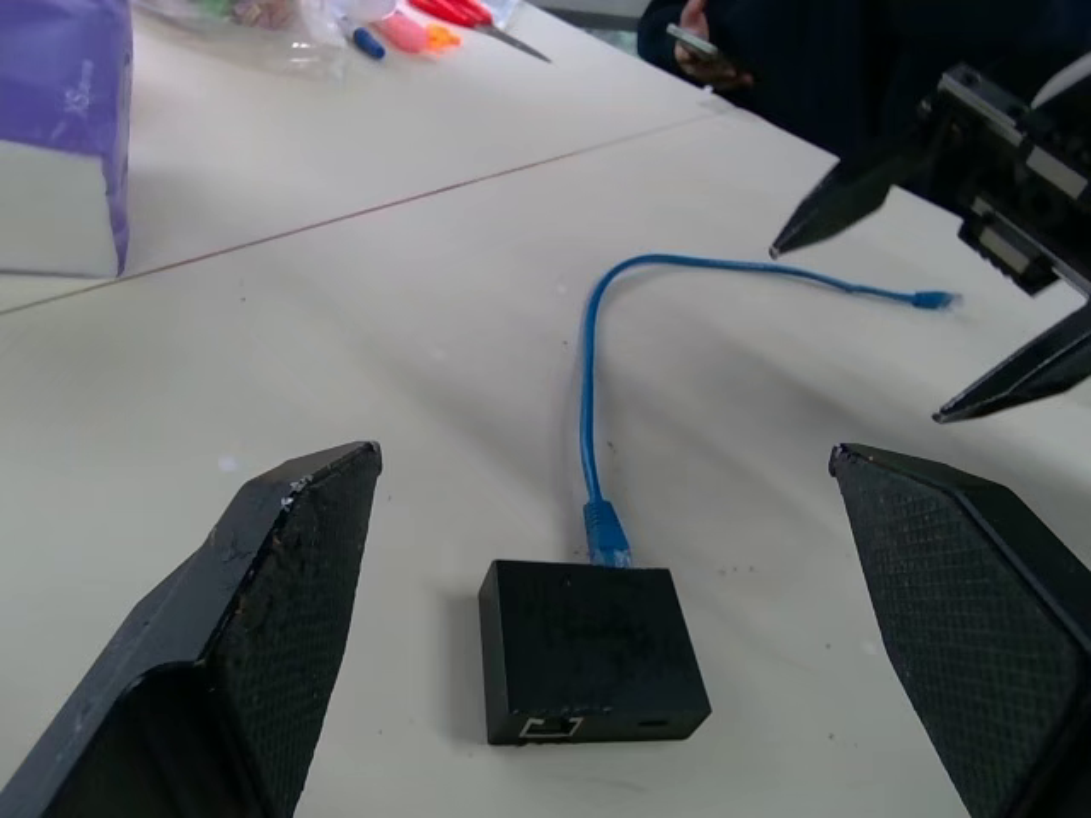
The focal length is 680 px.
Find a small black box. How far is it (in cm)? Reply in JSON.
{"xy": [588, 656], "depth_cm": 16.2}
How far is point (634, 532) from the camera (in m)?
0.210
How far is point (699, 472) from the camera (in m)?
0.239
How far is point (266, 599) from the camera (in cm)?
6.5
